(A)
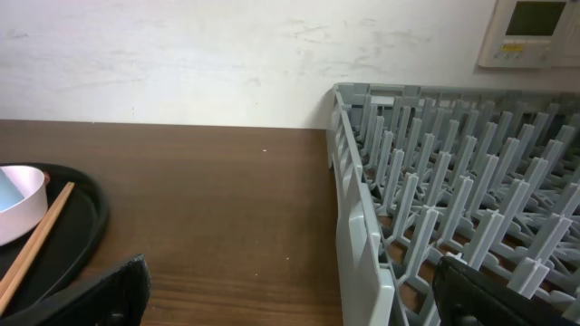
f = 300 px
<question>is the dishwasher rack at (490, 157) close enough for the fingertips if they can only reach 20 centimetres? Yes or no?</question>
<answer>No.</answer>
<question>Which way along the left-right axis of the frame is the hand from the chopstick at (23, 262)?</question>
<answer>Right.</answer>
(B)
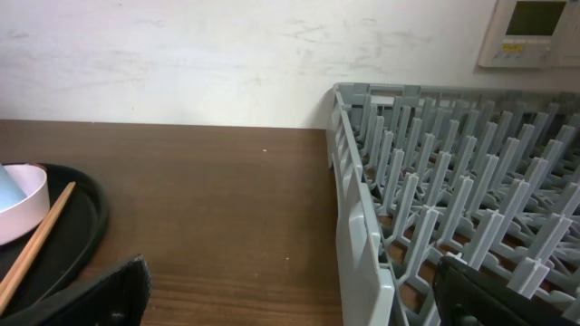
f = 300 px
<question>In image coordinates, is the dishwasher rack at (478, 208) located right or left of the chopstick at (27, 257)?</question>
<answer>Right.</answer>
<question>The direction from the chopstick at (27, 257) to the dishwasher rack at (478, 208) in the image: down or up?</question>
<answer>Up.</answer>
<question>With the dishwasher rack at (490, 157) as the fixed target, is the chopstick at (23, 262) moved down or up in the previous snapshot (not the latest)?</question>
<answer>Up.</answer>
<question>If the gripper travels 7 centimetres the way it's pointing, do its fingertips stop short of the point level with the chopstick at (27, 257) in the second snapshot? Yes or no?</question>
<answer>Yes.</answer>
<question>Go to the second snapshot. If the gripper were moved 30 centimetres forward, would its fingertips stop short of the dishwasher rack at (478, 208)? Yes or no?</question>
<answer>No.</answer>
